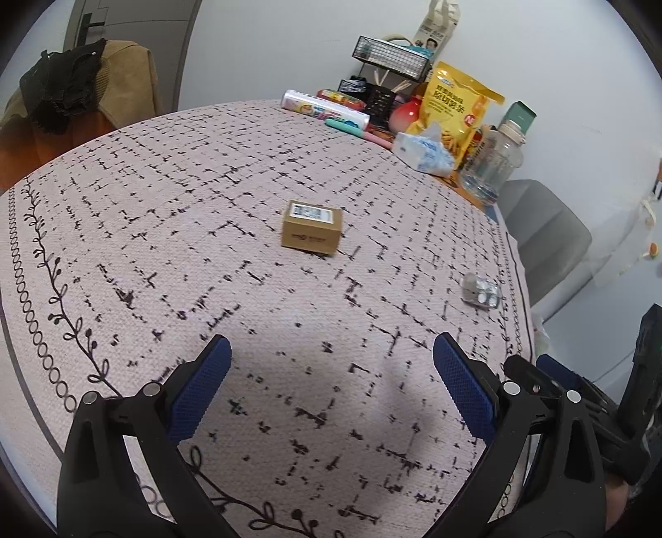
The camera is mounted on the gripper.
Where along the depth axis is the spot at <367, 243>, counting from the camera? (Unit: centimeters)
The camera is separated from the spot at <367, 243> by 24.8 cm.
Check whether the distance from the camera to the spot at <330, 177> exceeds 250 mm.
yes
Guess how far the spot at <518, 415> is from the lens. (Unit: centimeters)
The depth of the spot at <518, 415> is 5.0 cm.
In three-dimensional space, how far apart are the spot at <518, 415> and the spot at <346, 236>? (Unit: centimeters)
The 3D distance between the spot at <518, 415> and the spot at <346, 236> comes to 21.1 cm.
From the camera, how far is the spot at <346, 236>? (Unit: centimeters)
The spot at <346, 236> sits 24.4 cm from the camera.
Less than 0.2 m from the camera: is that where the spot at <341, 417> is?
yes
